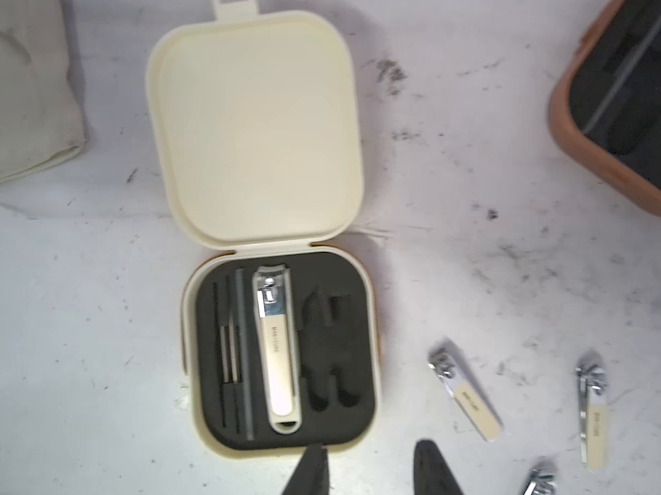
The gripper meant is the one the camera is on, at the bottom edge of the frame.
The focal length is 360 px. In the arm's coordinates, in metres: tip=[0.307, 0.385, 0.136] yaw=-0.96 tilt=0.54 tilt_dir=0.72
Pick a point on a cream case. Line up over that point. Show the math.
Cream case: at (254, 130)
Spot straight below the gripper: (381, 373)
Gap right in the picture: about -0.069 m
Gap up in the picture: about 0.121 m
Picture right, in the arm's axes = (cos(yaw), sin(yaw)) = (cos(-0.96), sin(-0.96)) = (0.574, -0.819)
Picture up, in the arm's axes = (-sin(yaw), cos(yaw)) = (0.819, 0.574)
Move = gap right * picture right + gap up * picture up = -0.069 * (0.574, -0.819) + 0.121 * (0.819, 0.574) = (0.059, 0.126) m
Target = tip + move = (0.307, 0.385) + (0.059, 0.126) = (0.366, 0.511) m
Distance to move = sqrt(0.059^2 + 0.126^2) = 0.139 m
Lined up to begin with (within 0.02 m)? 0.139 >= 0.02, so no
